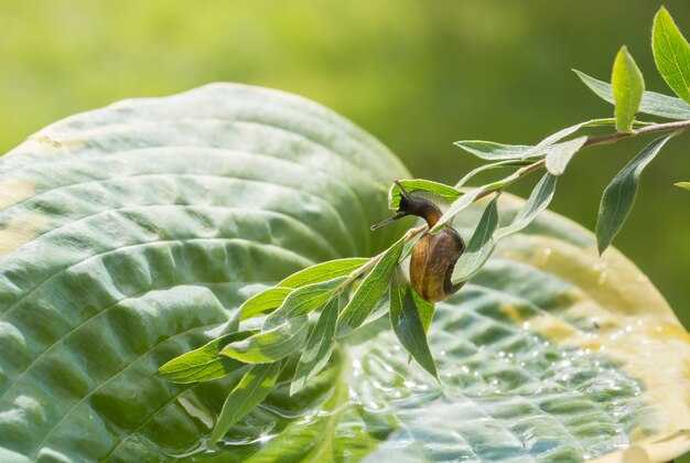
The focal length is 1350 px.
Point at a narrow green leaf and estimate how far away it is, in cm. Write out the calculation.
Pixel: (623, 194)
Opposite edges: (599, 252), (667, 135)
Size in pixels = sqrt((667 - 599)^2 + (252 - 135)^2) = 135 px
Real size ≈ 3.4 cm
Depth = focal length * real size / size in pixels = 1350 * 3.4 / 135 = 34.0 cm
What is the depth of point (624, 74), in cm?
32.2
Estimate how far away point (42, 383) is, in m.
0.351
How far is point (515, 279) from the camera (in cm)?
46.5
